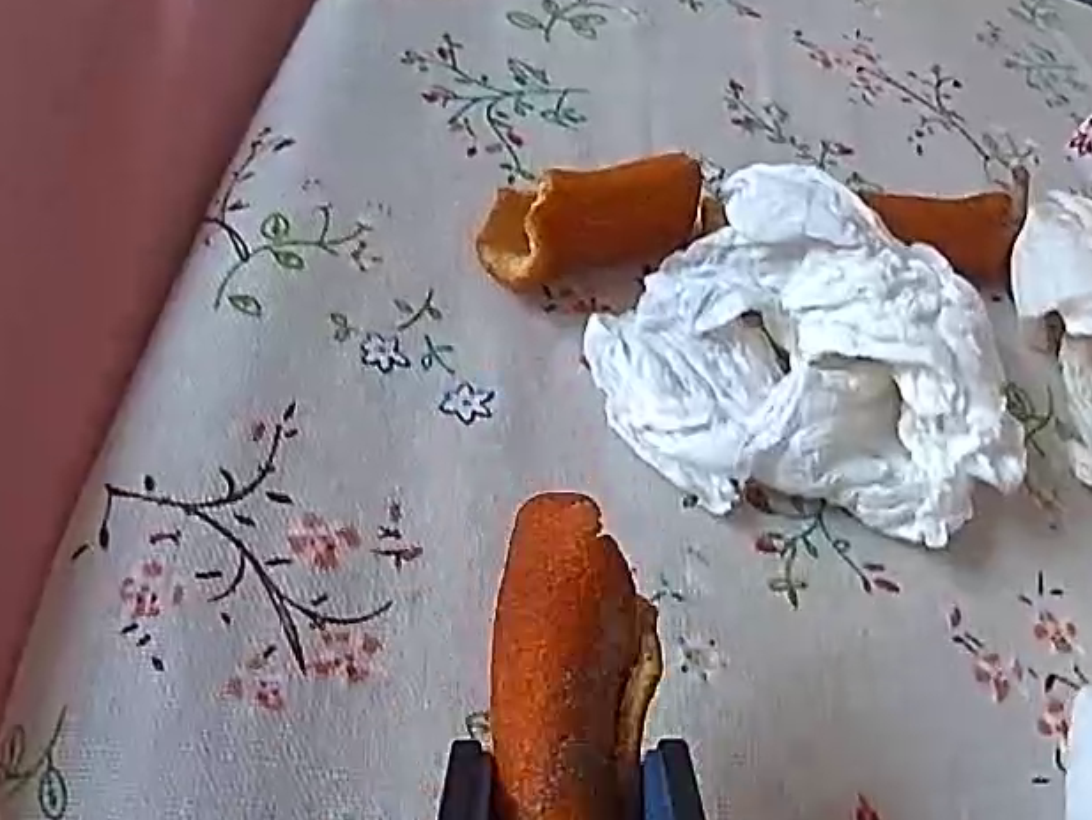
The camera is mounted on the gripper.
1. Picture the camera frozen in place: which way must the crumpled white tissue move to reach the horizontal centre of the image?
Left
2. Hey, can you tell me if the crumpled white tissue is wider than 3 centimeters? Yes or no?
Yes
